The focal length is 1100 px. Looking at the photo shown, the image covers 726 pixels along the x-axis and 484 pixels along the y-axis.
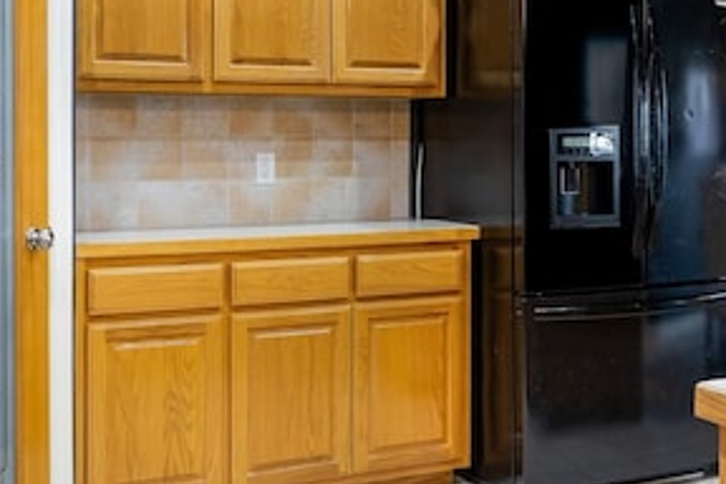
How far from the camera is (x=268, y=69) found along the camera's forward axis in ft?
12.3

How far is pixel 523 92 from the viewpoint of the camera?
357 centimetres

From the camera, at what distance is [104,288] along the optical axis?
3363mm

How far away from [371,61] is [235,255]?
0.88 meters

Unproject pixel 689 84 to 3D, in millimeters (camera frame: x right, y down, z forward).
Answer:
(1139, -548, 3721)

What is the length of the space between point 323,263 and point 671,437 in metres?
1.37

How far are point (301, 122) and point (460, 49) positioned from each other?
0.66 metres

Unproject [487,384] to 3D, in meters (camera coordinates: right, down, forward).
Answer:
(0.44, 0.49, 3.84)

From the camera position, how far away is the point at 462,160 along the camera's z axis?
3951mm

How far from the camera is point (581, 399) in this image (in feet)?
12.1

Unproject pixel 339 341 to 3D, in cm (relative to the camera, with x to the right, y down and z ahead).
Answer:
(-7, 32, 367)

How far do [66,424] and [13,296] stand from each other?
43 cm

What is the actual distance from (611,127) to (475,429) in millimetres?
1167

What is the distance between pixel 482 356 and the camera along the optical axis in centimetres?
386

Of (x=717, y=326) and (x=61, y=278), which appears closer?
(x=61, y=278)

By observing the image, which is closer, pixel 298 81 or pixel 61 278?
pixel 61 278

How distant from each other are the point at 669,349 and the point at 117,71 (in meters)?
2.08

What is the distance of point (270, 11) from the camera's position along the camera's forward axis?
3.72m

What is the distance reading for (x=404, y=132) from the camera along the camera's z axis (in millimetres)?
4281

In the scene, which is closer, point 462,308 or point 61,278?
point 61,278

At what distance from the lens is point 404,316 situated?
375 cm
